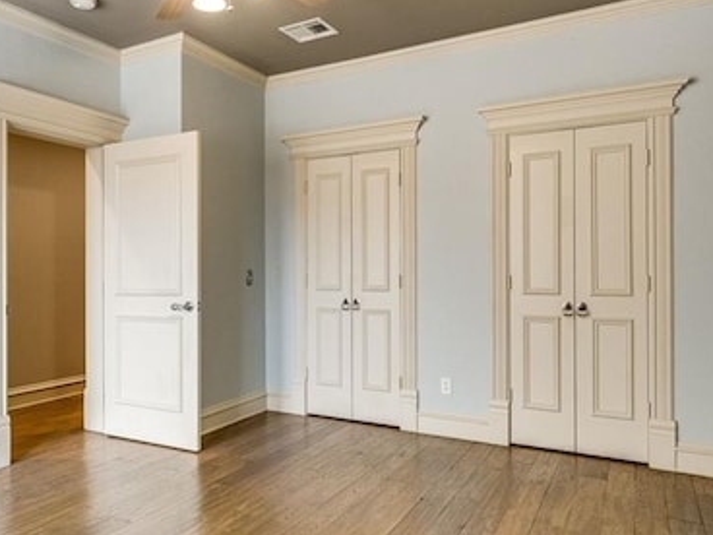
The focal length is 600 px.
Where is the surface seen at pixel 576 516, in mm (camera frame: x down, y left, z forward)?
(1183, -1014, 3093)

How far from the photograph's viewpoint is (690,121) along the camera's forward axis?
384 centimetres

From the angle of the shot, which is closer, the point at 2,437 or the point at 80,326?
the point at 2,437

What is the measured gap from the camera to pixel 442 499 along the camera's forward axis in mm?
3225

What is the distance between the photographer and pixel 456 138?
4425mm

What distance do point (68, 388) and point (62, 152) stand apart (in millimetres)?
2294

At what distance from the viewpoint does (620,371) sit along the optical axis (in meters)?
4.00

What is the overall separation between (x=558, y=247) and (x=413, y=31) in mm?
1709

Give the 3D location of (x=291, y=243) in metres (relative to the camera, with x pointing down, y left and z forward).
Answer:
(-0.20, 0.55, 4.95)

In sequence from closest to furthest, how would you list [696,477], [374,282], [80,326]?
[696,477]
[374,282]
[80,326]

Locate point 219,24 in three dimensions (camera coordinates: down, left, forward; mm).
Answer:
(-1592, 903, 3862)

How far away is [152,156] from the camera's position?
3918 millimetres

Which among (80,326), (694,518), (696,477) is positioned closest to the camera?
(694,518)

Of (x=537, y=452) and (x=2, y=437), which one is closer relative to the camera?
(x=2, y=437)

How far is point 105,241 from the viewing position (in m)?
4.13

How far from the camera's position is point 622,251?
3992 mm

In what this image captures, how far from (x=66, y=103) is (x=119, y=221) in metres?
0.86

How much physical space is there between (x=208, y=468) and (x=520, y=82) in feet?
10.5

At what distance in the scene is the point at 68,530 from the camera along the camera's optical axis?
8.39 ft

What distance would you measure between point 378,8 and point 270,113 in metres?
1.55

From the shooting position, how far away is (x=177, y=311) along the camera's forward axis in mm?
3826

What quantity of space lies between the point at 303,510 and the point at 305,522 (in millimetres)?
137

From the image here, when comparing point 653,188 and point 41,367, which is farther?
point 41,367
